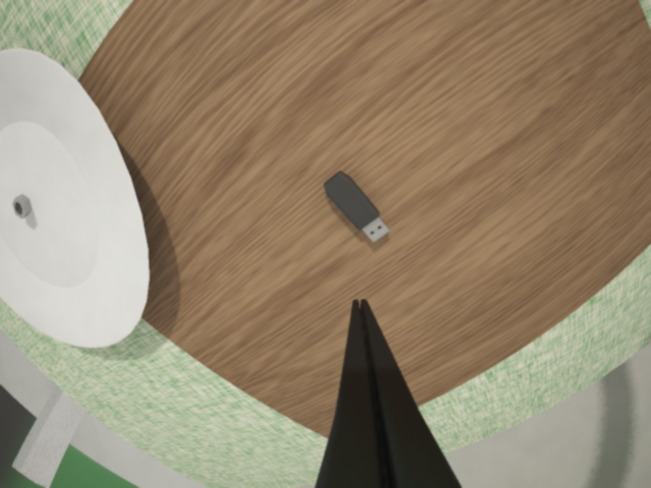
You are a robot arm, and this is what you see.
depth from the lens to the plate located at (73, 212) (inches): 7.0
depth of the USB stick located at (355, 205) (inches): 6.8
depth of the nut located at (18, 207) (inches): 6.7
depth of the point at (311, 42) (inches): 5.4
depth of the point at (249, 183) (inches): 6.9
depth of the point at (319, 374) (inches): 10.0
